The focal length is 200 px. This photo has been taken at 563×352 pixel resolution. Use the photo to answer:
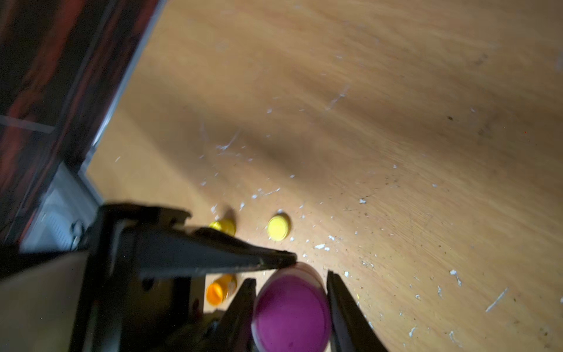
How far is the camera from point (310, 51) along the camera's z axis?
0.300 m

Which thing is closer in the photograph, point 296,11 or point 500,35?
point 500,35

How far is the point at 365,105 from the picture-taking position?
26.5 centimetres

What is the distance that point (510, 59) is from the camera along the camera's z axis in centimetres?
21.7

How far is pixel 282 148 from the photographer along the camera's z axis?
0.302 m

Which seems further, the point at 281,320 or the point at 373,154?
the point at 373,154

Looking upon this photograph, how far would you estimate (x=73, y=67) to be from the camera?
0.448m

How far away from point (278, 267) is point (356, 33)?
30.7 centimetres

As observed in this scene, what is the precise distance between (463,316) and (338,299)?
243 millimetres

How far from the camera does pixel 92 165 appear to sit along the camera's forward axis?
47.0cm

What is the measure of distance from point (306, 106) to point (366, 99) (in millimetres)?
83

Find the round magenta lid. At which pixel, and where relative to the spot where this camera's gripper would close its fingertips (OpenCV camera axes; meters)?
(292, 310), offset (0.002, 0.000, -0.017)

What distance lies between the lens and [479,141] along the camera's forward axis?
0.220 meters

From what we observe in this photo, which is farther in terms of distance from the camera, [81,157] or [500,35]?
[81,157]

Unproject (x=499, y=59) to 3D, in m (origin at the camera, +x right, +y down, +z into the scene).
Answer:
(0.241, -0.120, 0.220)

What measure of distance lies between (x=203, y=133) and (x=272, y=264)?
12.44 inches

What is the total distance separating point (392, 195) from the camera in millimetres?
245

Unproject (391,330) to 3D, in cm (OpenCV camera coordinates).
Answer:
(12.7, 17.4, 23.4)
